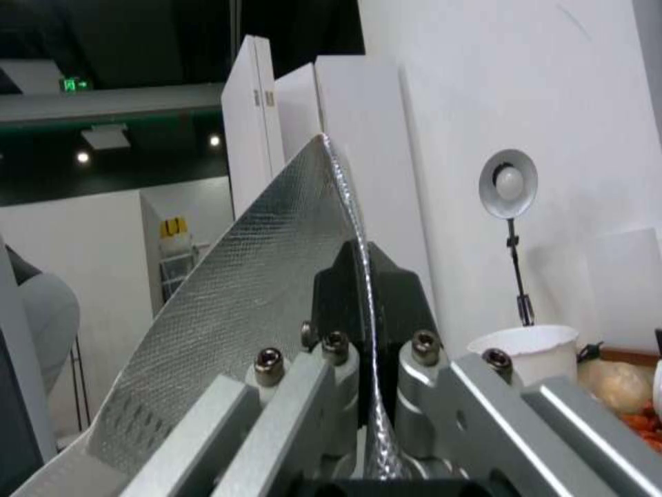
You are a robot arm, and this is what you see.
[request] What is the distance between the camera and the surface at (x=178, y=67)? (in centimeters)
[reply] 403.2 centimeters
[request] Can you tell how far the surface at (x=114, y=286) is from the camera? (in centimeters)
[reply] 308.0 centimeters
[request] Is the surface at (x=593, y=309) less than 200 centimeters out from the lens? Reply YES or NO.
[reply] YES
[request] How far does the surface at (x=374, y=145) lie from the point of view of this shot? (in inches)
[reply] 57.4 inches
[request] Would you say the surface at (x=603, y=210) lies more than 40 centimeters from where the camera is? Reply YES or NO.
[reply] YES
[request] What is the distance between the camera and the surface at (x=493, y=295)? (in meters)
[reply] 1.191 meters
